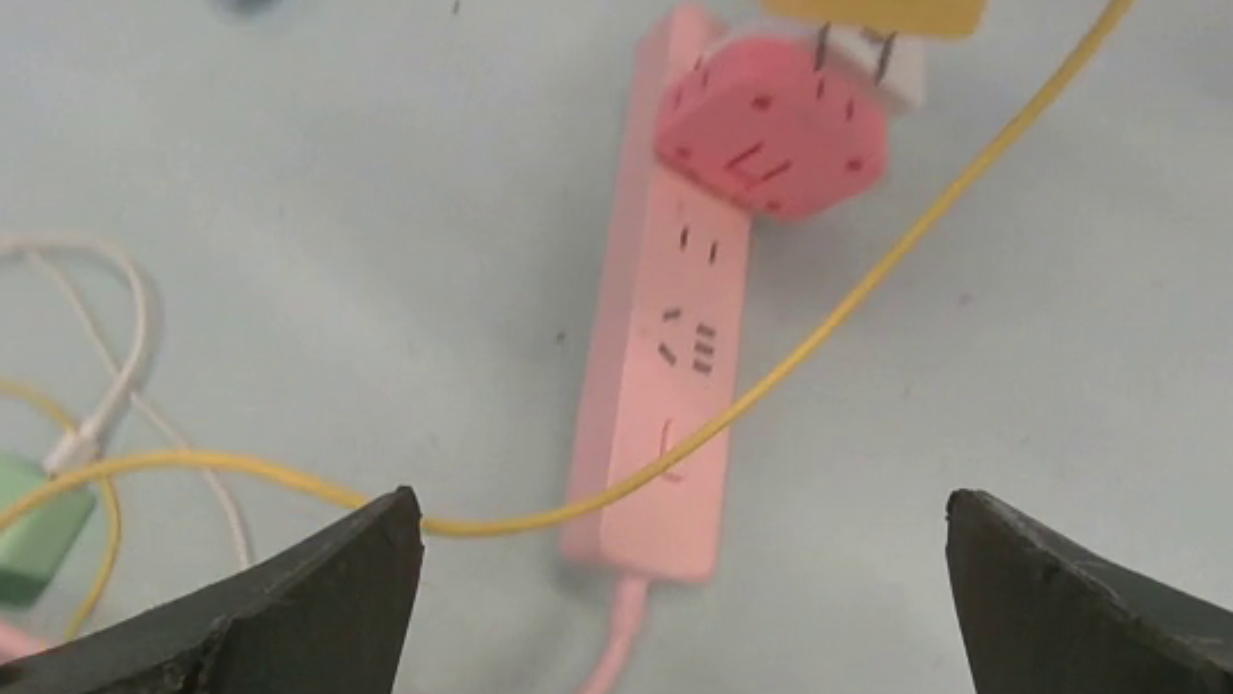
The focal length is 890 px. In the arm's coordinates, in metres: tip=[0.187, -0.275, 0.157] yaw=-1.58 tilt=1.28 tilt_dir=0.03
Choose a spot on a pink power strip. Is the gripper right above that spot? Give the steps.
Pink power strip: at (672, 286)
Where the gripper would land: (745, 639)
Offset right in the image ≈ -0.018 m
Offset up in the image ≈ 0.107 m
Image right, in the arm's axes = (cos(yaw), sin(yaw)) = (cos(-1.58), sin(-1.58)) = (-0.009, -1.000)
Image up, in the arm's axes = (-sin(yaw), cos(yaw)) = (1.000, -0.009)
Move = offset right * image right + offset up * image up = -0.018 * (-0.009, -1.000) + 0.107 * (1.000, -0.009) = (0.107, 0.017) m
Target = tip + move = (0.187, -0.275) + (0.107, 0.017) = (0.294, -0.258) m
Length of the move = sqrt(0.107^2 + 0.017^2) = 0.108 m
Lined up (within 0.02 m)? 0.108 >= 0.02, so no
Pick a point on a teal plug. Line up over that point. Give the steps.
Teal plug: at (12, 571)
Where the gripper would land: (745, 639)
Offset right in the image ≈ -0.250 m
Offset up in the image ≈ 0.024 m
Image right, in the arm's axes = (cos(yaw), sin(yaw)) = (cos(-1.58), sin(-1.58)) = (-0.009, -1.000)
Image up, in the arm's axes = (-sin(yaw), cos(yaw)) = (1.000, -0.009)
Move = offset right * image right + offset up * image up = -0.250 * (-0.009, -1.000) + 0.024 * (1.000, -0.009) = (0.026, 0.250) m
Target = tip + move = (0.187, -0.275) + (0.026, 0.250) = (0.213, -0.025) m
Length of the move = sqrt(0.026^2 + 0.250^2) = 0.251 m
Lined up already (within 0.02 m)? 0.251 >= 0.02, so no
